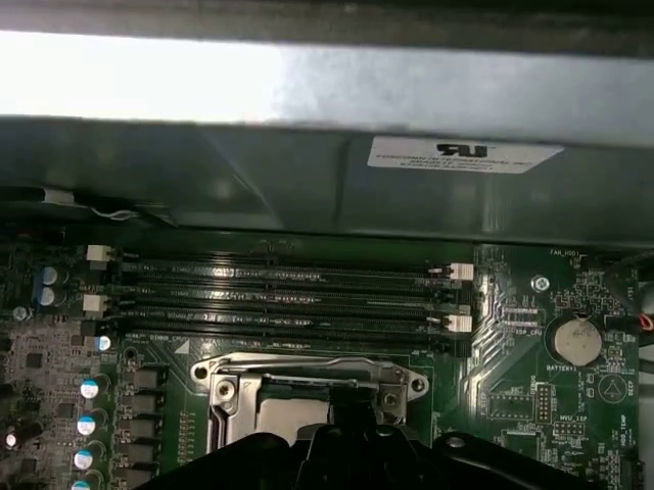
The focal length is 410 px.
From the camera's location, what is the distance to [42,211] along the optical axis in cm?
16.1

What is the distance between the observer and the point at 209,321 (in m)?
0.176

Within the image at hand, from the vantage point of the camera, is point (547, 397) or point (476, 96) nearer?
point (476, 96)

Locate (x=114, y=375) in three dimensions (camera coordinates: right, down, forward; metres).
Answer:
(-0.092, 0.055, 0.176)

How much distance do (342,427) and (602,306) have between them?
0.134 meters

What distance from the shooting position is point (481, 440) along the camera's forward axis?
0.106m

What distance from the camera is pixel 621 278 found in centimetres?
17.6

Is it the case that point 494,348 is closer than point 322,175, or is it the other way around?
point 322,175

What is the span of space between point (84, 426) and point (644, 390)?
0.249 metres

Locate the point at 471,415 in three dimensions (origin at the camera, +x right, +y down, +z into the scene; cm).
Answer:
(6.3, 7.2, 17.3)

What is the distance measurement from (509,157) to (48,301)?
0.603ft

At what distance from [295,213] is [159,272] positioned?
0.076 metres

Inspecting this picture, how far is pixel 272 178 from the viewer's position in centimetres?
9.4

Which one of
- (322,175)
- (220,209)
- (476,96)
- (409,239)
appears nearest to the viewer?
(476,96)

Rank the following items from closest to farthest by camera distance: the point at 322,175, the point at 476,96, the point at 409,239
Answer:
the point at 476,96
the point at 322,175
the point at 409,239

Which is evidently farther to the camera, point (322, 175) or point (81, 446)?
point (81, 446)

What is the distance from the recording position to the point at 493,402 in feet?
0.570

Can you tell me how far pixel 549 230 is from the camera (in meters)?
0.139

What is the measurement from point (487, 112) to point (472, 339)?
0.452 feet

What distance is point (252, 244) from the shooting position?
0.586 feet

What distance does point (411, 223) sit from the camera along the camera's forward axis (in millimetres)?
141

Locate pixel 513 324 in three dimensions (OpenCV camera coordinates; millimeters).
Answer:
(82, 33, 176)

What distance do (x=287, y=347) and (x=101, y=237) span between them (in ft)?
0.317
